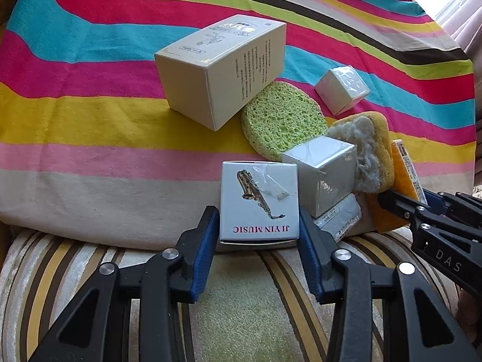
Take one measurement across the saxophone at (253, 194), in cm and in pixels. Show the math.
Physical span ≈ 2.8 cm
Edges: (237, 174), (273, 219)
Span in pixels = √((273 - 237)² + (219 - 174)²) = 58 px
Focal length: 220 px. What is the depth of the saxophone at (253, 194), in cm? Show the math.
Depth = focal length × physical span / span in pixels = 220 × 2.8 / 58 = 10.6 cm
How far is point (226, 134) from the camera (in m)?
0.171
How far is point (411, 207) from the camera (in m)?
0.135
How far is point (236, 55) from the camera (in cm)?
12.6
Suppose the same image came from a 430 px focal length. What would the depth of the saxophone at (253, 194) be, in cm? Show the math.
Depth = focal length × physical span / span in pixels = 430 × 2.8 / 58 = 20.8 cm
